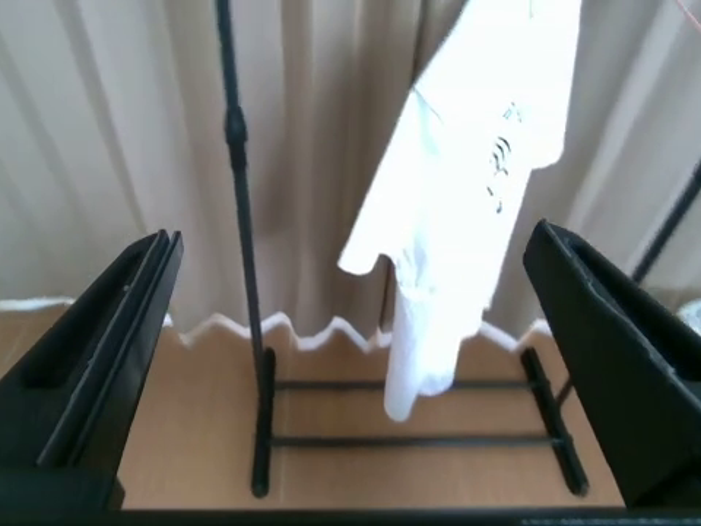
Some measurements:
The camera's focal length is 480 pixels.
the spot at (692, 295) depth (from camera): 127.0 cm
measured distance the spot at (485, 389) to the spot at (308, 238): 66.2 cm
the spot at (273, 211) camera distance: 115.2 cm
